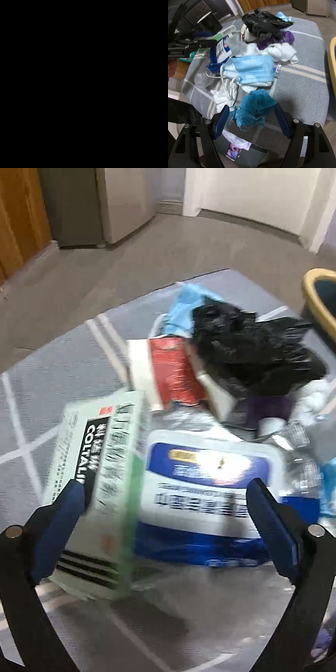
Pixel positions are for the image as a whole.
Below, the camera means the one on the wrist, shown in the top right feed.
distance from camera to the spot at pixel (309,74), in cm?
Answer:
I'd estimate 12.6 centimeters.
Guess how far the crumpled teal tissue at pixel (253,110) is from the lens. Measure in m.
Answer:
Approximately 0.114 meters.
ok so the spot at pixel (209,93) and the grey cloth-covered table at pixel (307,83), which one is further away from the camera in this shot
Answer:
The spot at pixel (209,93), it's more distant.
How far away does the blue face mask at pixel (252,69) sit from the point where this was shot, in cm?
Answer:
Around 12.0 centimeters.
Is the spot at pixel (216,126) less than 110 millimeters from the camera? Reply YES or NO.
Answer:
YES
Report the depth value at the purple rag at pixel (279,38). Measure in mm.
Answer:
I'd say 122 millimeters.
